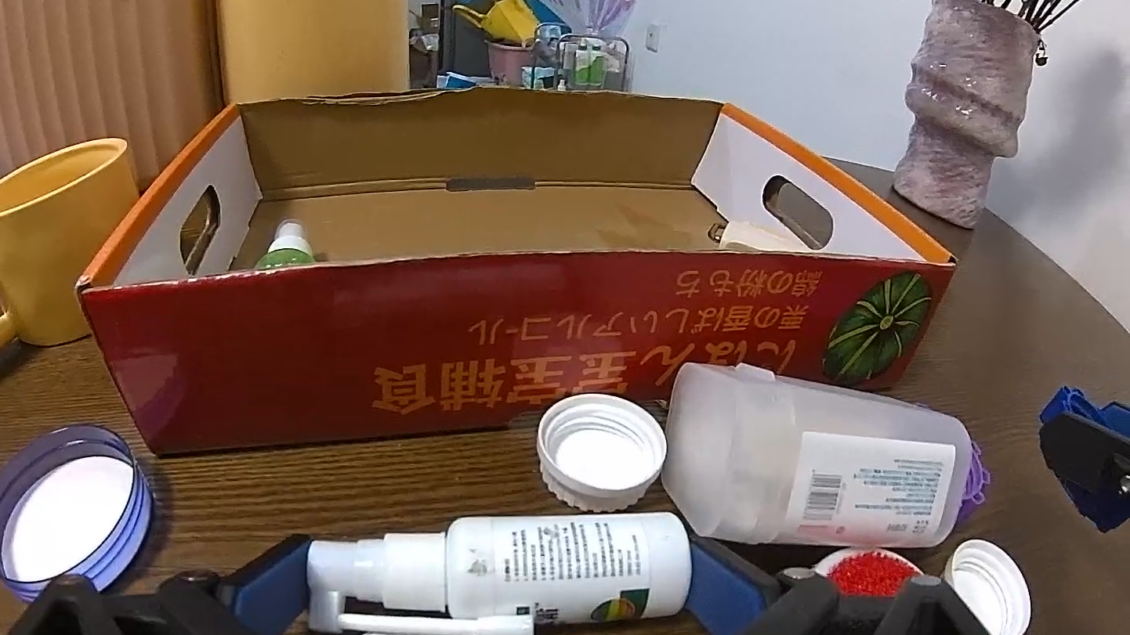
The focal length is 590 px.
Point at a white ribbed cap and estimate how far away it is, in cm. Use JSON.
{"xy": [602, 453], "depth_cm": 18.0}
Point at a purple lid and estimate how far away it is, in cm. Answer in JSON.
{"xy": [69, 506], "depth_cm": 16.0}
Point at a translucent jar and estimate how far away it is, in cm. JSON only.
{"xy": [817, 460], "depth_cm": 12.3}
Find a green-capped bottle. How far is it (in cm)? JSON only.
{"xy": [288, 250], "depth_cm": 23.8}
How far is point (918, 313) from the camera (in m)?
0.202
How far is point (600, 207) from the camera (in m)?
0.354
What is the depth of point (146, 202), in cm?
18.0
